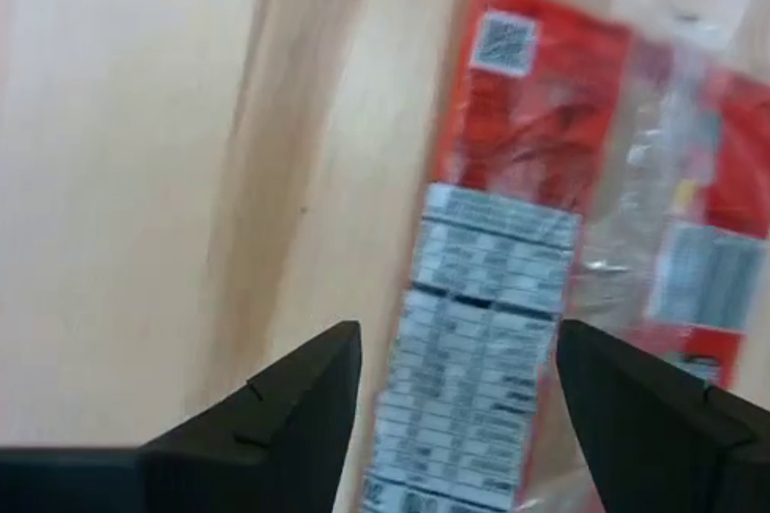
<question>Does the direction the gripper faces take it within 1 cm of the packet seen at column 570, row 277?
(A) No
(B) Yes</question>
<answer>A</answer>
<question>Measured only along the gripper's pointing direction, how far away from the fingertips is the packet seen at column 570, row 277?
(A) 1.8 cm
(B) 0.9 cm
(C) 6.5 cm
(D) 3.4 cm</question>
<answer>D</answer>
